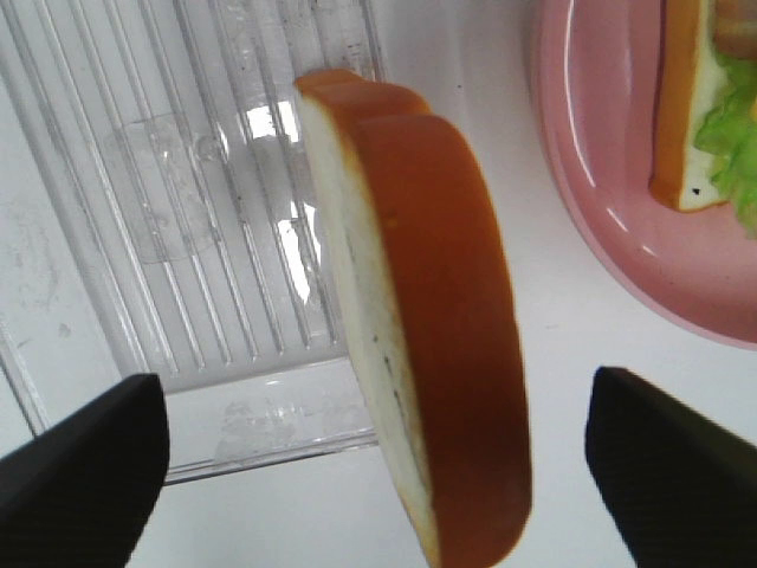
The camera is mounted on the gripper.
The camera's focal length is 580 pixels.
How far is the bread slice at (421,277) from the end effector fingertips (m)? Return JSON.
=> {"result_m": 0.045}
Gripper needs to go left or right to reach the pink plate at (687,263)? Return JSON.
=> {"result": "right"}
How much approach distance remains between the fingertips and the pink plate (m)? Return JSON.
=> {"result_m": 0.103}
